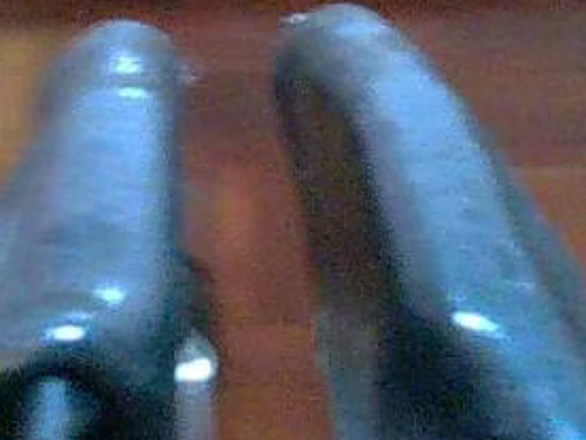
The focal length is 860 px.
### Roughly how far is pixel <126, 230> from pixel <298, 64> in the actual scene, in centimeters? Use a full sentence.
In the real scene, pixel <126, 230> and pixel <298, 64> are separated by 3.6 cm, point to point.

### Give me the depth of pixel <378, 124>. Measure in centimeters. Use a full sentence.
The camera sees pixel <378, 124> at a depth of 7.0 cm.

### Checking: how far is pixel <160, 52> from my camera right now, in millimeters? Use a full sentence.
The distance from the camera to pixel <160, 52> is 82 mm.

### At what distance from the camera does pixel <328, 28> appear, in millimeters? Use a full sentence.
In camera coordinates, pixel <328, 28> has a depth of 86 mm.

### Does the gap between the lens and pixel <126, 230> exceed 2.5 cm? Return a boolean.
true

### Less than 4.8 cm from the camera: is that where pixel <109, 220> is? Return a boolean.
false

